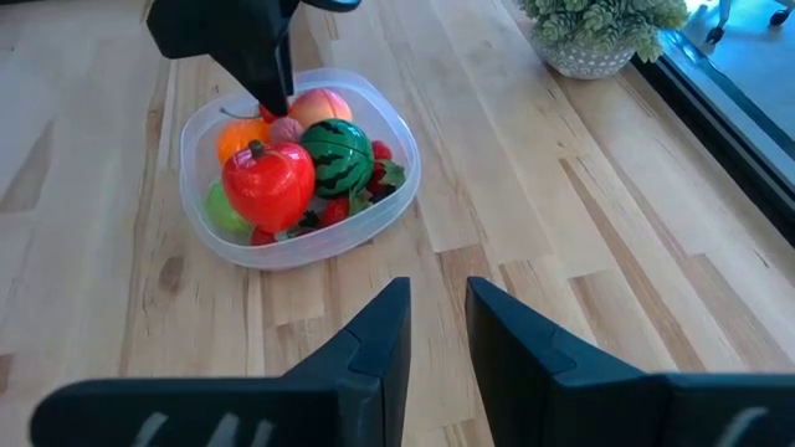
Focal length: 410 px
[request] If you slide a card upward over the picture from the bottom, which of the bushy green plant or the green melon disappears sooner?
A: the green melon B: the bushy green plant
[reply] A
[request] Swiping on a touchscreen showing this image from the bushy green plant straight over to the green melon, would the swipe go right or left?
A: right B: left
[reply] B
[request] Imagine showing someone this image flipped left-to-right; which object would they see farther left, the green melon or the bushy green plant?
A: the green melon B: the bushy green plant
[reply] B
